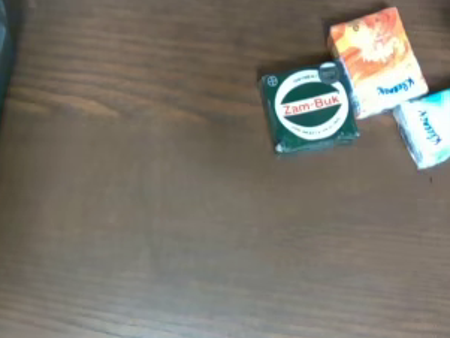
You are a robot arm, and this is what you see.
the orange packet physical width ... 49 mm
true length of the orange packet ... 74 mm
